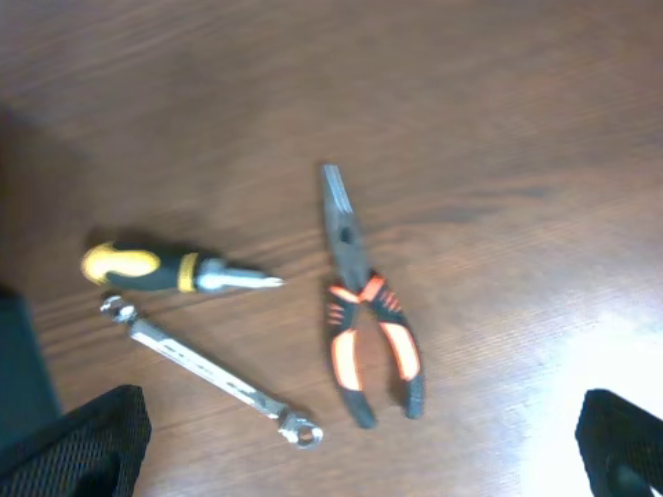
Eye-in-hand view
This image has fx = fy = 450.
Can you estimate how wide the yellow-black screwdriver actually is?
2.3 cm

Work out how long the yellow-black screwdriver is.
12.3 cm

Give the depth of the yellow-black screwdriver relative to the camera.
26.8 cm

